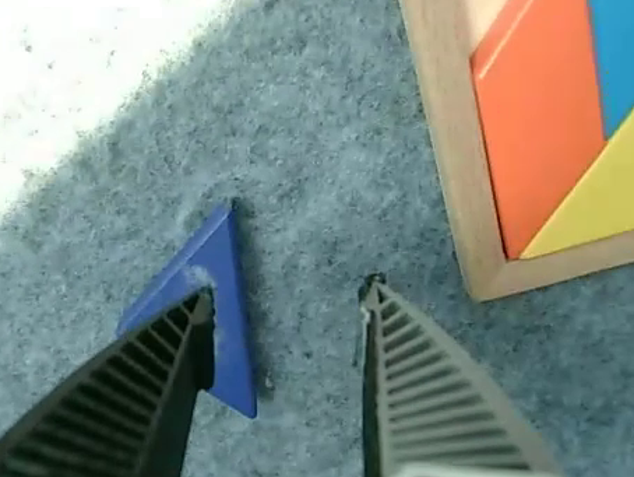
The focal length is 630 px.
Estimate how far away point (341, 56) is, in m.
0.14
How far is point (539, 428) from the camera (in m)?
0.19
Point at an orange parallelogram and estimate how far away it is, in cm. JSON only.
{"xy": [532, 60], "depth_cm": 13.5}
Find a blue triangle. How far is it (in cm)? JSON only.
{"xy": [205, 260], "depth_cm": 16.0}
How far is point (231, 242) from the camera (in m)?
0.16
